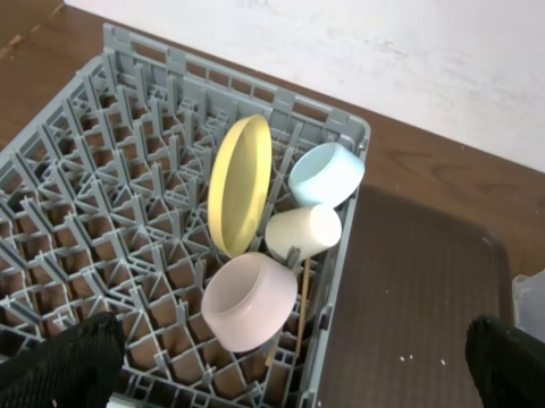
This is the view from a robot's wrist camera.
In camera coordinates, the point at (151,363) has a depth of 45.1 cm.
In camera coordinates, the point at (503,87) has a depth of 63.8 cm.
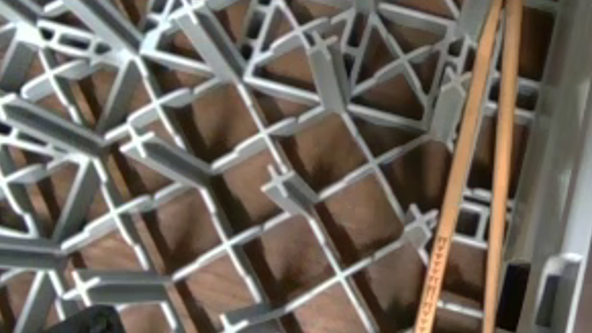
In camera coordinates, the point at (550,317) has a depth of 22.8 cm.
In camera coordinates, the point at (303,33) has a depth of 33.1 cm.
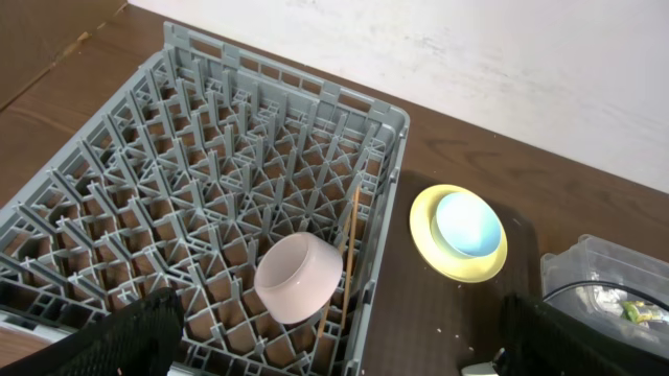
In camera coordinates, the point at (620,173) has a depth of 77.8 cm.
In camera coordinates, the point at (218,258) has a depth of 49.3 cm.
